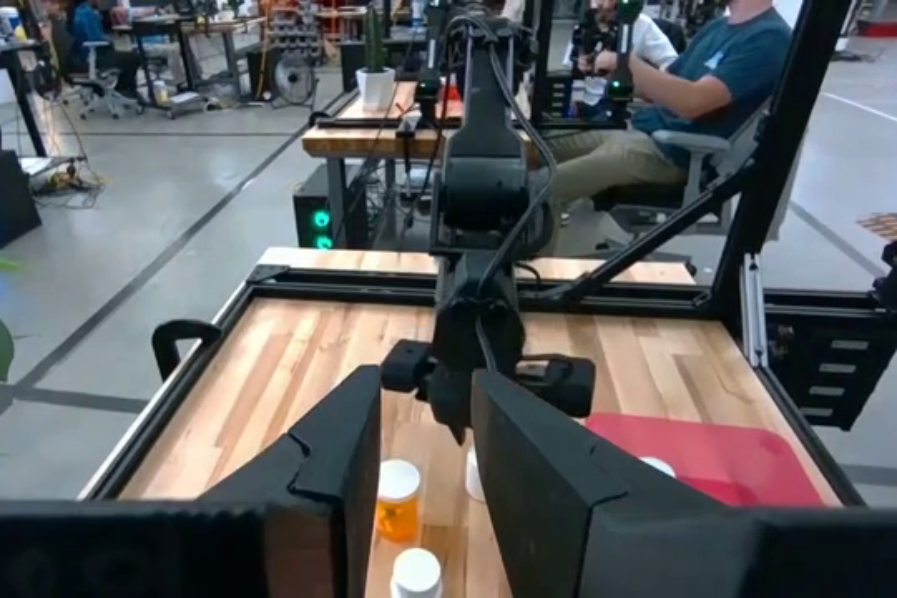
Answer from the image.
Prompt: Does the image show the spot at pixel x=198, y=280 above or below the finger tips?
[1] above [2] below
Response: 1

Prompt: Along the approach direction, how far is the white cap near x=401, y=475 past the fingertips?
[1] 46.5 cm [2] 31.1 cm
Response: 2

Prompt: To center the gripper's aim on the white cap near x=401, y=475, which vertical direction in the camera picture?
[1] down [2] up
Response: 1

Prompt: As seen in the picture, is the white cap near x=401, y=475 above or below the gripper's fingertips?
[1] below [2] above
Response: 1

